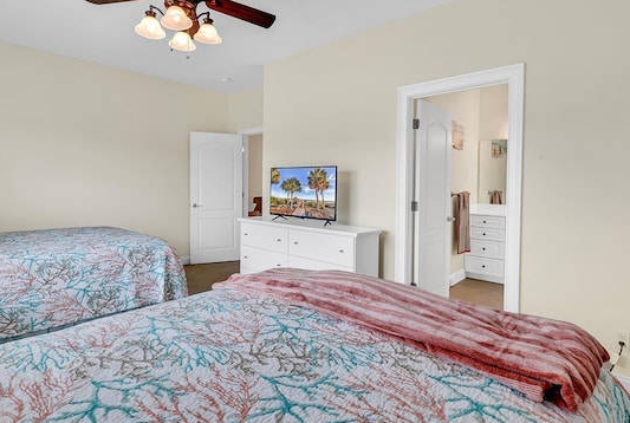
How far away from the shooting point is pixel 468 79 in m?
2.85

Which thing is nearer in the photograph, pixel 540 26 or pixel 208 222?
pixel 540 26

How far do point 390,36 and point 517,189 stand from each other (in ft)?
5.56

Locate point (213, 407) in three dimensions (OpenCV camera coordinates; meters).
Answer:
(-0.22, 0.42, 0.82)

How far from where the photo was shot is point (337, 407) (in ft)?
2.73

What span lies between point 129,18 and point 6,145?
202 centimetres

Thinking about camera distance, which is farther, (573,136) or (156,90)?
(156,90)

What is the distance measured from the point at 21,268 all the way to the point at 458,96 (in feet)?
14.6

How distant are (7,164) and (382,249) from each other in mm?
3971

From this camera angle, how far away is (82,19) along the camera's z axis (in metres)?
3.21

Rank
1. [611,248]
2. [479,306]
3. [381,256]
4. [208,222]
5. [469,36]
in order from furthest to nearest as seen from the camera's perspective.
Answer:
1. [208,222]
2. [381,256]
3. [469,36]
4. [611,248]
5. [479,306]

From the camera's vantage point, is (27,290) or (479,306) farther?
(27,290)

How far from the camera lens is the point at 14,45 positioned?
3.82 meters

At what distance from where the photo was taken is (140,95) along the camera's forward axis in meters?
4.83

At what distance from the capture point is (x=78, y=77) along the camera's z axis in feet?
14.1

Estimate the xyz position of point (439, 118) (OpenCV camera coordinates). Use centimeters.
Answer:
(115, -87, 354)

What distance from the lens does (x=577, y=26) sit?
2.39 metres

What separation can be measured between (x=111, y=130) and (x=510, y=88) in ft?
14.3

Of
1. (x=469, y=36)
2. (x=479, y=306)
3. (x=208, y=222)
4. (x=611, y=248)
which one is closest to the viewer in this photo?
(x=479, y=306)

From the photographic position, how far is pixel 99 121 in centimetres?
451

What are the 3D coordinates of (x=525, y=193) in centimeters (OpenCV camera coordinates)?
(143, -13, 262)

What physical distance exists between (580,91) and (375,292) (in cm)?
198

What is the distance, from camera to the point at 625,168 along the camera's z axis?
2260 millimetres
